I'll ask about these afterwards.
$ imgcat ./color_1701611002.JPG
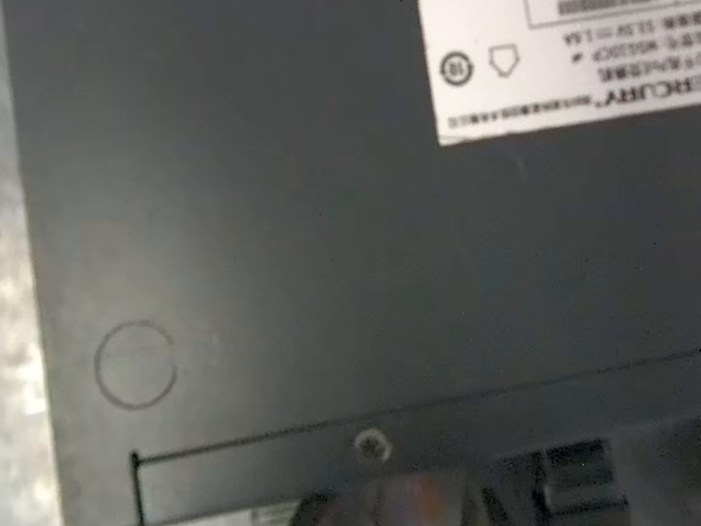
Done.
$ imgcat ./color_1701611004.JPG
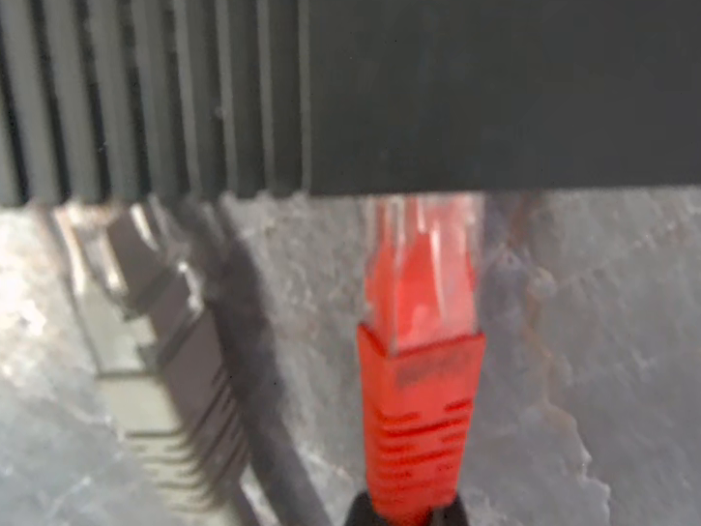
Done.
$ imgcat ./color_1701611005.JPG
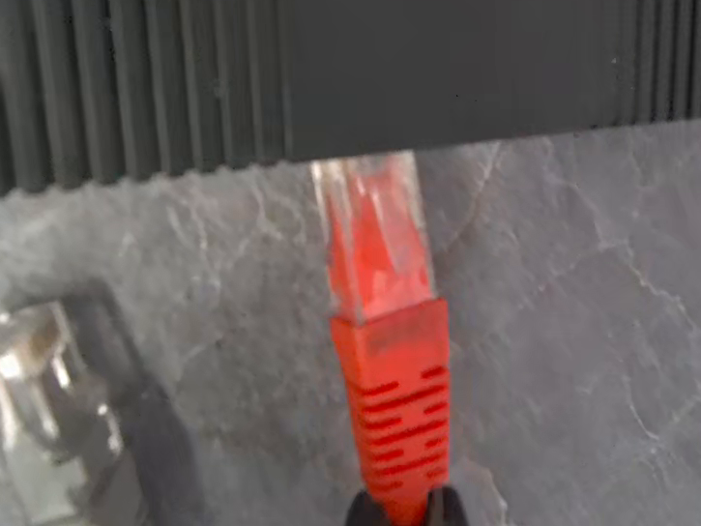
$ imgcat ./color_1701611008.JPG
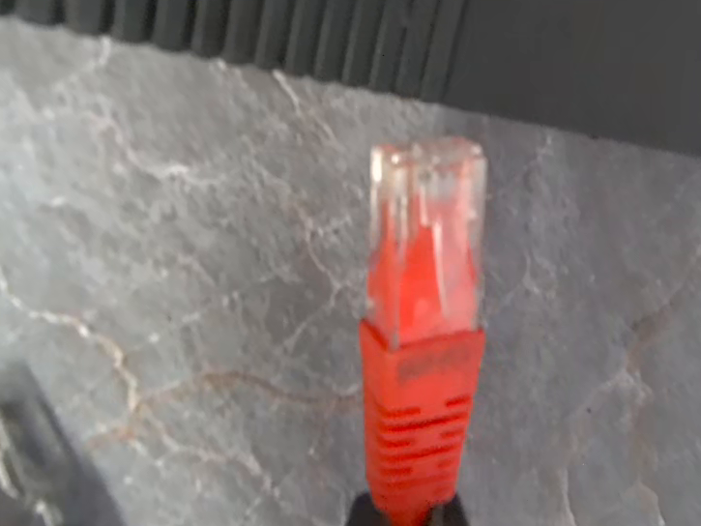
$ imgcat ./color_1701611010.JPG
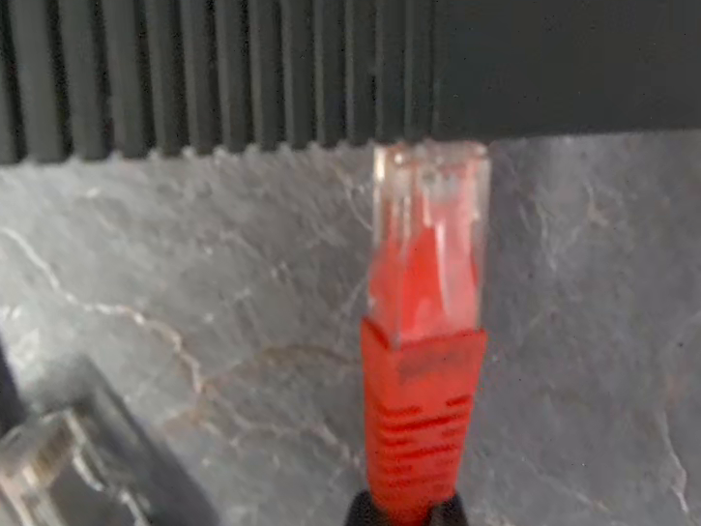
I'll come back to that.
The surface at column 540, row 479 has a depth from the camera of 12.1 centimetres.
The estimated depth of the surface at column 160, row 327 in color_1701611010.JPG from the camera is 9.8 centimetres.
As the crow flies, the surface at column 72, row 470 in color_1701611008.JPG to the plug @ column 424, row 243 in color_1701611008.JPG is 6.6 centimetres.
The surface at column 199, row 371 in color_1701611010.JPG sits 10.2 centimetres from the camera.
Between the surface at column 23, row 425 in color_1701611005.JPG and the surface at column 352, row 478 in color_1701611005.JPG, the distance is 5.0 centimetres.
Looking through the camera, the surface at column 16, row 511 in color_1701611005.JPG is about 9.6 centimetres away.
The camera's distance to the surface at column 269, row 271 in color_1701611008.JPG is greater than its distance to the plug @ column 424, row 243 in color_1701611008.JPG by 2.7 centimetres.
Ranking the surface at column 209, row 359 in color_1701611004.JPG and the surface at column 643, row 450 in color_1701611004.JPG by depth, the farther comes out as the surface at column 643, row 450 in color_1701611004.JPG.
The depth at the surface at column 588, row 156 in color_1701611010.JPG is 9.9 centimetres.
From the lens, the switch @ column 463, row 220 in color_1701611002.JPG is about 9.4 centimetres away.
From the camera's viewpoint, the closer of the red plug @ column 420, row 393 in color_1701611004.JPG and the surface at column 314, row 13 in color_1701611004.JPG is the surface at column 314, row 13 in color_1701611004.JPG.
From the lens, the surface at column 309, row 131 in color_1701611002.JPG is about 9.4 centimetres away.
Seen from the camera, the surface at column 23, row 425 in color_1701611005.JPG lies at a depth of 8.7 centimetres.
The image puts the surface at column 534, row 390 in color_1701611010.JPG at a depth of 11.4 centimetres.
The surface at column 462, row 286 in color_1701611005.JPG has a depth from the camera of 11.0 centimetres.
